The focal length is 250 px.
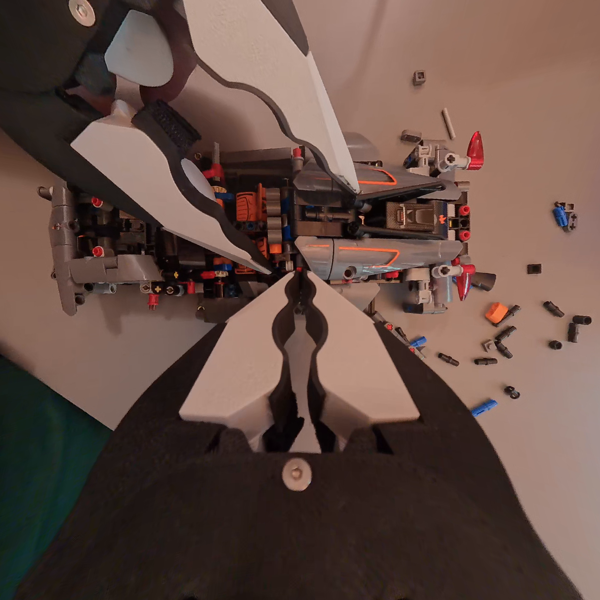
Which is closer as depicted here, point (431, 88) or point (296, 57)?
point (296, 57)

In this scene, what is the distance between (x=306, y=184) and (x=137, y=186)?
0.080m

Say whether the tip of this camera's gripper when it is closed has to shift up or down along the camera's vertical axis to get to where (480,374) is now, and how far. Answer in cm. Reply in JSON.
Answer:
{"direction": "down", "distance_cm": 7.7}

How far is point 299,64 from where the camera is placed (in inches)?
3.64

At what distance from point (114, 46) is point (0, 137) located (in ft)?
0.614

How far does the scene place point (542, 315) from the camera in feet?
0.686

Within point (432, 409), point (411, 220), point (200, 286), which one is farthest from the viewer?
point (200, 286)

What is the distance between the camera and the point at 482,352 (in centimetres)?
20.9

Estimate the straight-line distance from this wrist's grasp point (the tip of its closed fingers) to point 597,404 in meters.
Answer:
0.278

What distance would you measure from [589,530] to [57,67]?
44.3 cm

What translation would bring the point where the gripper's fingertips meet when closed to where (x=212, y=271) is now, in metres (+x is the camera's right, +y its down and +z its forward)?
(-0.057, -0.004, 0.008)

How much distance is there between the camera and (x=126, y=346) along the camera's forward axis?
200 millimetres

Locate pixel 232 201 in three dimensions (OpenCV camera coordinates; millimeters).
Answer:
(-46, -66, 169)

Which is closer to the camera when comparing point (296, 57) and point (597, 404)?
point (296, 57)

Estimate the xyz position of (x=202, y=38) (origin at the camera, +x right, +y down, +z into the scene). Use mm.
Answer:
(-32, -86, 83)

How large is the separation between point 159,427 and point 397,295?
18.7cm

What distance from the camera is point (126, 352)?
20.0cm

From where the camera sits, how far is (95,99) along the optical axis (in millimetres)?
103

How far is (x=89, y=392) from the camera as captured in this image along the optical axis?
7.87 inches

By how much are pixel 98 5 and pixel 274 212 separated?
91 millimetres

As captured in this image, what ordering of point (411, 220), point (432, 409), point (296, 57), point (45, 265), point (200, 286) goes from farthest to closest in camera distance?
point (45, 265) > point (200, 286) > point (411, 220) > point (296, 57) > point (432, 409)

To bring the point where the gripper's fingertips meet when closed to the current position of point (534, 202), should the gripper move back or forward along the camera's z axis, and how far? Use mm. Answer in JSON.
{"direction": "forward", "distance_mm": 53}

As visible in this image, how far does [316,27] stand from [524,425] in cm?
36.2

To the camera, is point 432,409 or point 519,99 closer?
point 432,409

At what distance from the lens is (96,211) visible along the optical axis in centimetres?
16.1

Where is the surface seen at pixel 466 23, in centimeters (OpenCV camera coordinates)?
(13.1, -21.7, 19.8)

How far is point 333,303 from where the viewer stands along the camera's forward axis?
0.347 ft
